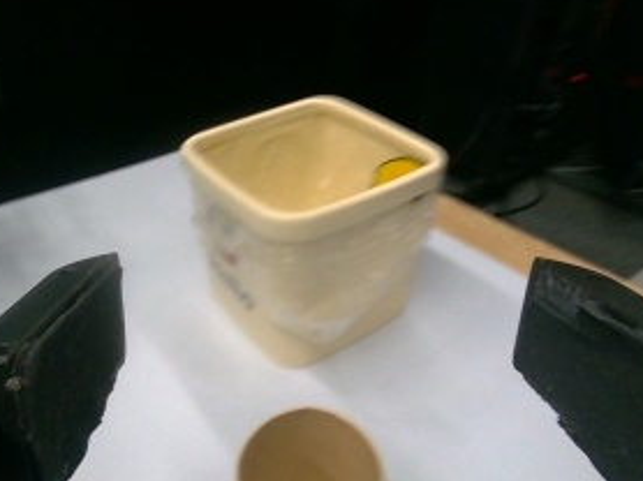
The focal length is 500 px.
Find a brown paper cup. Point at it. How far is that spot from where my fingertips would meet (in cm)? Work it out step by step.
Where the fingertips would meet: pixel (309, 290), depth ≈ 11.2 cm
Brown paper cup: pixel (308, 470), depth ≈ 29.4 cm
Ahead = object depth - fingertip depth = 29.4 - 11.2 = 18.2 cm
Right of the fingertips ≈ 1.4 cm
Down from the fingertips ≈ 11.6 cm
Straight-line distance = √(ahead² + right² + down²) = √(18.2² + 1.4² + 11.6²) = 21.6 cm
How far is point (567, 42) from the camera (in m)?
1.72
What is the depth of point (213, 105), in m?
1.23
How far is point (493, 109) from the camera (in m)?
1.60
